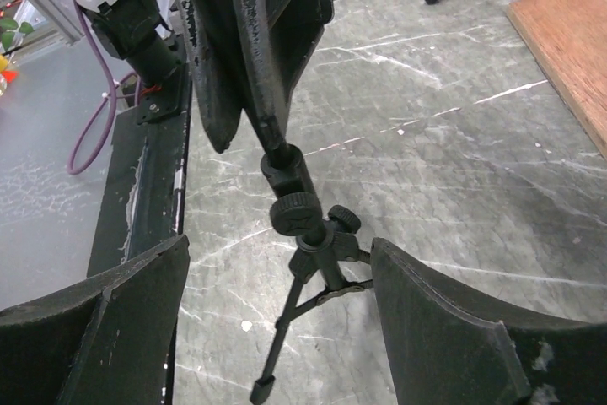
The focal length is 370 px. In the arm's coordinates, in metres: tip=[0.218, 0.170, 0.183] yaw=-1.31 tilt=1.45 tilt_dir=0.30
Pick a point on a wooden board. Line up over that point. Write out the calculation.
Wooden board: at (581, 34)
Spot straight below the gripper: (355, 338)
Gap right in the picture ≈ 0.248 m
Gap up in the picture ≈ 0.264 m
Picture right, in the arm's axes = (cos(yaw), sin(yaw)) = (cos(-1.31), sin(-1.31)) = (0.258, -0.966)
Picture up, in the arm's axes = (-sin(yaw), cos(yaw)) = (0.966, 0.258)
Move = gap right * picture right + gap up * picture up = 0.248 * (0.258, -0.966) + 0.264 * (0.966, 0.258) = (0.319, -0.171) m
Goal = tip + move = (0.218, 0.170) + (0.319, -0.171) = (0.537, -0.001) m
Distance to move = sqrt(0.319^2 + (-0.171)^2) = 0.362 m
Lined up already (within 0.02 m)? 0.362 >= 0.02, so no
